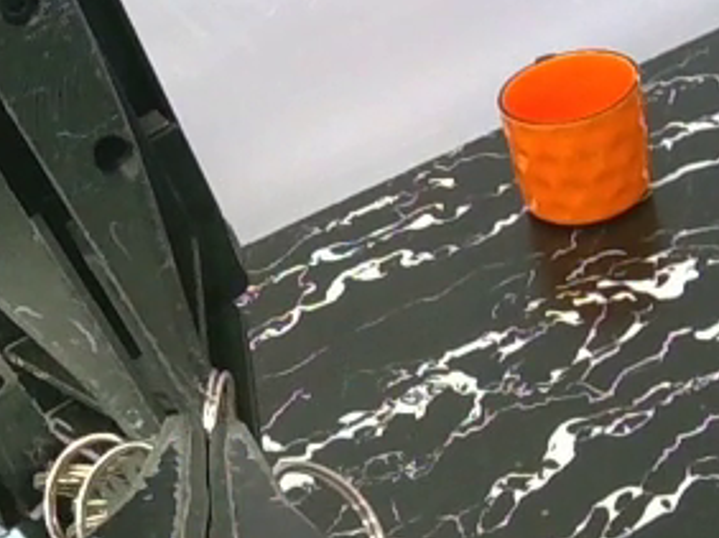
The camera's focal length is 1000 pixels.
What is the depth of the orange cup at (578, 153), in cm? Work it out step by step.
Actual size ≈ 11.2 cm
Edge pixels: (564, 55), (588, 222)
Size in pixels = sqrt((588 - 564)^2 + (222 - 55)^2) = 169 px
Distance = focal length * actual size / size in pixels = 1000 * 11.2 / 169 = 66.3 cm
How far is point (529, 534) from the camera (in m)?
0.50
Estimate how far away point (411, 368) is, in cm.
61.9
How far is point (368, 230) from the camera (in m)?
0.75
